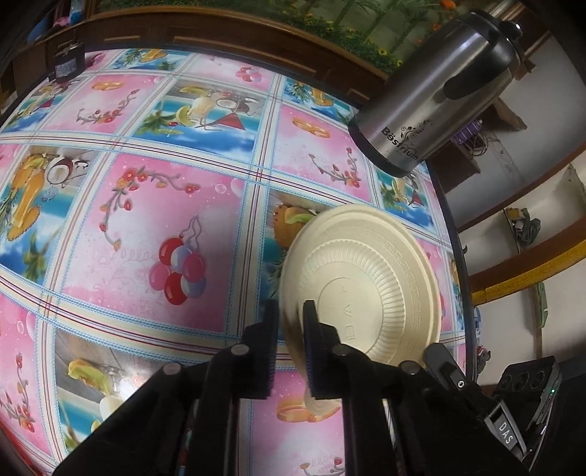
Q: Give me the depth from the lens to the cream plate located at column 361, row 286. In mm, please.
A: I'd say 164mm.
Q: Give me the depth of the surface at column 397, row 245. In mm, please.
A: I'd say 168mm.
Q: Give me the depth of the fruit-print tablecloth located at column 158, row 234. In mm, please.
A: I'd say 136mm.
